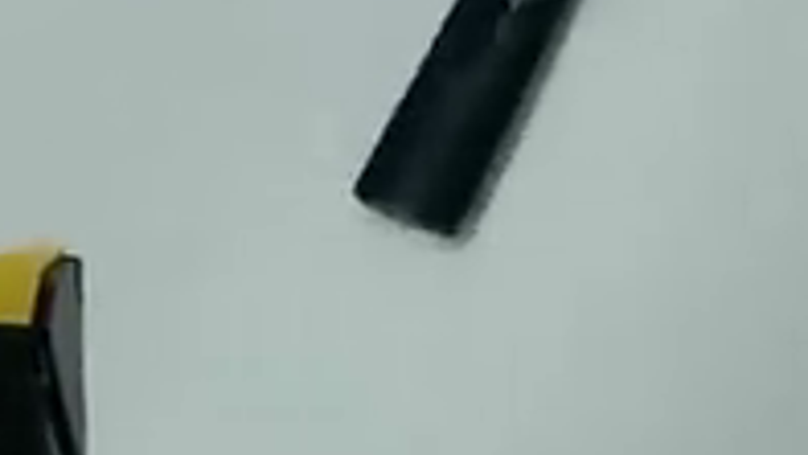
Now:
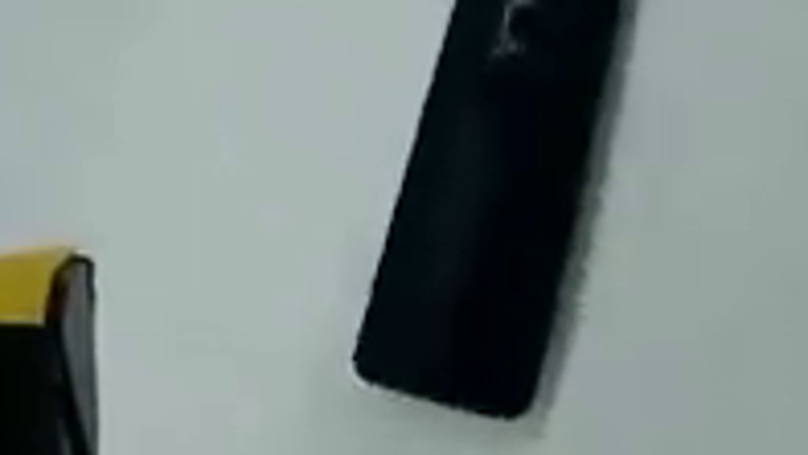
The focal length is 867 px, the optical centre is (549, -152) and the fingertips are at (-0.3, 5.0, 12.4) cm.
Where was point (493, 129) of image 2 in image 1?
[473, 71]
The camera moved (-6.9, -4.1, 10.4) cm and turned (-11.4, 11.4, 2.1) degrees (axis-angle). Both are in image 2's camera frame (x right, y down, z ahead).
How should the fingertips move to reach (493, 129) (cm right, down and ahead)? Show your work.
Same point in image 1: (473, 71)
Lens distortion: small
Corrected for the turn = (473, 71) rotated by (11.4, -11.4, -2.1) degrees = (304, -96)
Parallax in y = -96 - 129 = -225 px
Pixels from centre = -96 - (-152) = 56 px
Depth = (focal length · move down - pixels from centre · move ahead) / parallax = (867 · (-4.1) - 56 · 10.4) / (-225) = (-3554.7 - 582.4) / (-225) = -4137.1 / (-225) = 18.4 cm
Right of the camera ≈ -1.2 cm
Down from the camera ≈ 6.2 cm
From the fingertips = (right, down, depth) - fingertips = (-1.2, 6.2, 18.4) - (-0.3, 5.0, 12.4) = (-0.9, 1.2, 6.0) cm
Between the fingers? no
